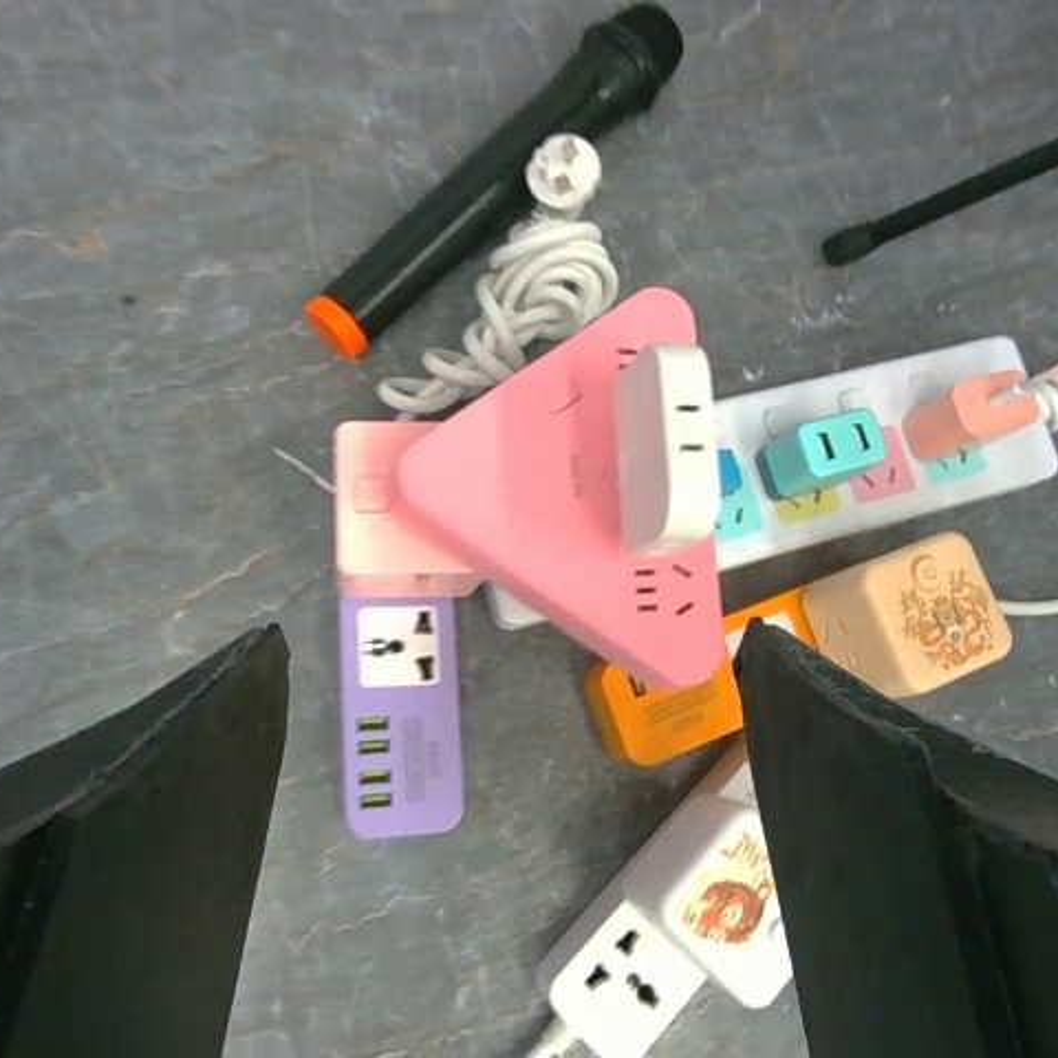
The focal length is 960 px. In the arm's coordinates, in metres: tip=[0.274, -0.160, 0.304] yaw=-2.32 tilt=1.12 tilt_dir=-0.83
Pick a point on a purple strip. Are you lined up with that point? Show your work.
Purple strip: pixel (402, 715)
Where the gripper would land if it went straight down: (418, 720)
Offset right in the image ≈ -0.006 m
Offset up in the image ≈ 0.002 m
Image right, in the arm's axes = (cos(yaw), sin(yaw)) = (cos(-2.32), sin(-2.32)) = (-0.681, -0.732)
Image up, in the arm's axes = (-sin(yaw), cos(yaw)) = (0.732, -0.681)
Move = offset right · image right + offset up · image up = -0.006 · (-0.681, -0.732) + 0.002 · (0.732, -0.681) = (0.006, 0.003) m
Target = tip + move = (0.274, -0.160) + (0.006, 0.003) = (0.280, -0.157) m
Length of the move = √(0.006² + 0.003²) = 0.007 m
Lined up (within 0.02 m)? 0.007 < 0.02, so yes
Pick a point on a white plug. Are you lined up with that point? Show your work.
White plug: pixel (664, 441)
Where the gripper would land if it went straight down: (418, 720)
Offset right in the image ≈ 0.066 m
Offset up in the image ≈ 0.078 m
Image right, in the arm's axes = (cos(yaw), sin(yaw)) = (cos(-2.32), sin(-2.32)) = (-0.681, -0.732)
Image up, in the arm's axes = (-sin(yaw), cos(yaw)) = (0.732, -0.681)
Move = offset right · image right + offset up · image up = 0.066 · (-0.681, -0.732) + 0.078 · (0.732, -0.681) = (0.012, -0.101) m
Target = tip + move = (0.274, -0.160) + (0.012, -0.101) = (0.286, -0.261) m
Length of the move = √(0.012² + (-0.101)²) = 0.102 m
Lined up (within 0.02 m)? 0.102 ≥ 0.02, so no
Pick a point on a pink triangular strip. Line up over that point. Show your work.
Pink triangular strip: pixel (552, 497)
Where the gripper would land if it went straight down: (418, 720)
Offset right in the image ≈ 0.041 m
Offset up in the image ≈ 0.074 m
Image right, in the arm's axes = (cos(yaw), sin(yaw)) = (cos(-2.32), sin(-2.32)) = (-0.681, -0.732)
Image up, in the arm's axes = (-sin(yaw), cos(yaw)) = (0.732, -0.681)
Move = offset right · image right + offset up · image up = 0.041 · (-0.681, -0.732) + 0.074 · (0.732, -0.681) = (0.026, -0.080) m
Target = tip + move = (0.274, -0.160) + (0.026, -0.080) = (0.300, -0.240) m
Length of the move = √(0.026² + (-0.080)²) = 0.084 m
Lined up to begin with (within 0.02 m)? 0.084 ≥ 0.02, so no
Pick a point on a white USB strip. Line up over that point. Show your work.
White USB strip: pixel (668, 937)
Where the gripper would land if it went straight down: (418, 720)
Offset right in the image ≈ 0.095 m
Offset up in the image ≈ -0.083 m
Image right, in the arm's axes = (cos(yaw), sin(yaw)) = (cos(-2.32), sin(-2.32)) = (-0.681, -0.732)
Image up, in the arm's axes = (-sin(yaw), cos(yaw)) = (0.732, -0.681)
Move = offset right · image right + offset up · image up = 0.095 · (-0.681, -0.732) + (-0.083) · (0.732, -0.681) = (-0.125, -0.013) m
Target = tip + move = (0.274, -0.160) + (-0.125, -0.013) = (0.149, -0.173) m
Length of the move = √((-0.125)² + (-0.013)²) = 0.126 m
Lined up to begin with (within 0.02 m)? 0.126 ≥ 0.02, so no
